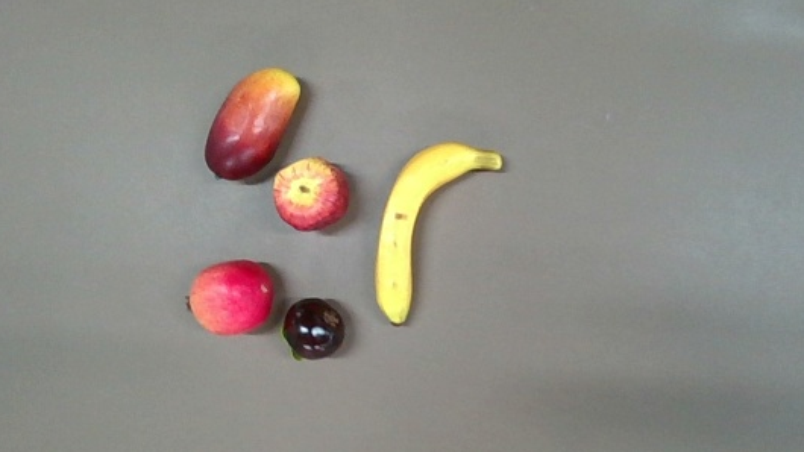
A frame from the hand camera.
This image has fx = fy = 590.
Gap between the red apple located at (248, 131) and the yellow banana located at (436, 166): 120 mm
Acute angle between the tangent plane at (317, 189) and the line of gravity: 85°
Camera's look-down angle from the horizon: 82°
